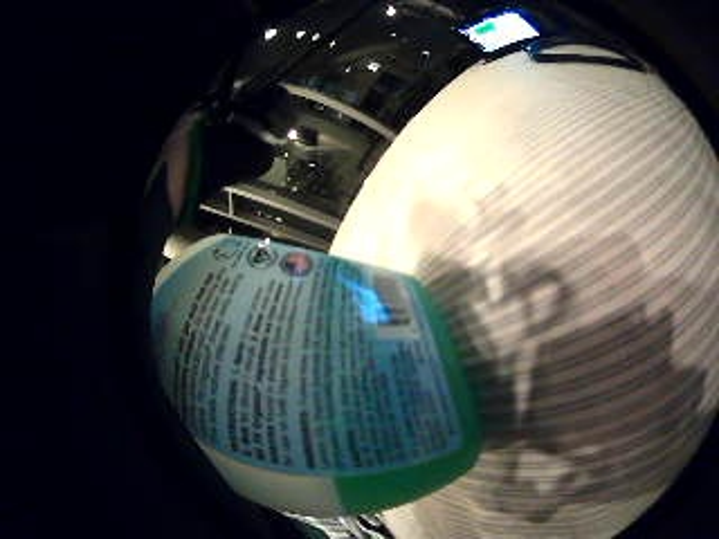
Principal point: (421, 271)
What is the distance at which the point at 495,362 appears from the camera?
70mm

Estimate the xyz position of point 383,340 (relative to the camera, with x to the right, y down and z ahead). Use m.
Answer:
(-0.016, 0.028, 0.071)

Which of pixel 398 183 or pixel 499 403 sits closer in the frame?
pixel 499 403

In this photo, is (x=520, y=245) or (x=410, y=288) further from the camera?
(x=410, y=288)

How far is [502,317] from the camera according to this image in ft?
0.240

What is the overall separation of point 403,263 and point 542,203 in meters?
0.108

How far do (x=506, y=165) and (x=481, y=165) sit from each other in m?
0.020

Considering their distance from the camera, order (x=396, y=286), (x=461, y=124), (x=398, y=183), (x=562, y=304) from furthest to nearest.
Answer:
(x=398, y=183) → (x=461, y=124) → (x=396, y=286) → (x=562, y=304)

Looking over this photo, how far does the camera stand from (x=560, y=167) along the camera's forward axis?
62 mm

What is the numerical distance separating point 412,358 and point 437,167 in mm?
149

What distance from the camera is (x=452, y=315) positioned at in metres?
0.096

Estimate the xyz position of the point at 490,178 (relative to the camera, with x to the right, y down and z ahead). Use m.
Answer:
(0.041, -0.055, 0.095)

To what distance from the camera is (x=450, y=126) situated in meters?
0.147

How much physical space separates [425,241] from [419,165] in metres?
0.105

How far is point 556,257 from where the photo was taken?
60mm

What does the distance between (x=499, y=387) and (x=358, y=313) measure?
69 millimetres

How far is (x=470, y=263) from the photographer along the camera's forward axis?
0.094m

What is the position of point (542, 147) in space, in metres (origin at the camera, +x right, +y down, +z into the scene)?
(0.065, -0.067, 0.070)

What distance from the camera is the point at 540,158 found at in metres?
0.070

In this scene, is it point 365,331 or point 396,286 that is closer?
point 365,331

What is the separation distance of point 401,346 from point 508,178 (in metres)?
0.101

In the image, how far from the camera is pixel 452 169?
127mm

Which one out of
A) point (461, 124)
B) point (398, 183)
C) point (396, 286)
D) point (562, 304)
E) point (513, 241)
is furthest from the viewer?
point (398, 183)
